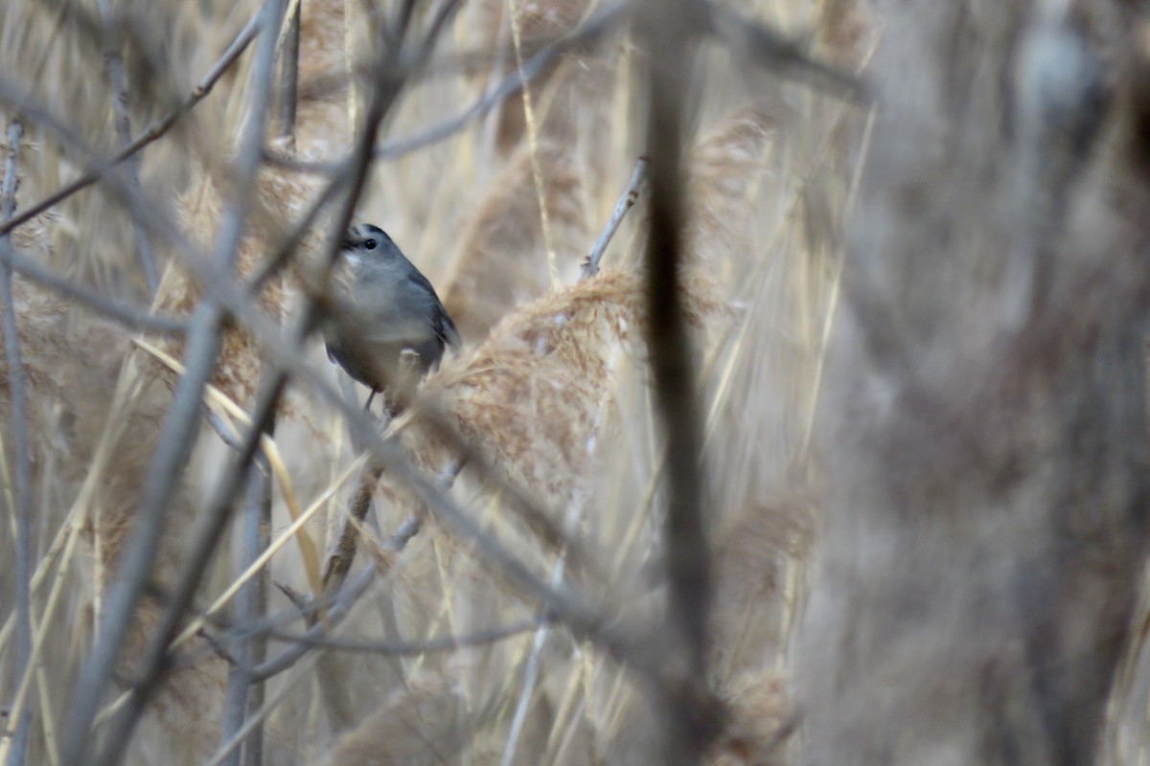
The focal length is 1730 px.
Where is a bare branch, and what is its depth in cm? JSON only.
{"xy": [615, 219], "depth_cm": 116.5}
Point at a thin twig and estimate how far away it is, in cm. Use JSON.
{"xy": [403, 646], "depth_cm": 109.4}
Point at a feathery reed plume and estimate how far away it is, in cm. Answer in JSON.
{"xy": [517, 239], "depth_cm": 167.2}
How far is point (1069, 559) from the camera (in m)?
0.83
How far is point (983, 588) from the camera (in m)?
0.83
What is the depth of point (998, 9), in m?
0.82
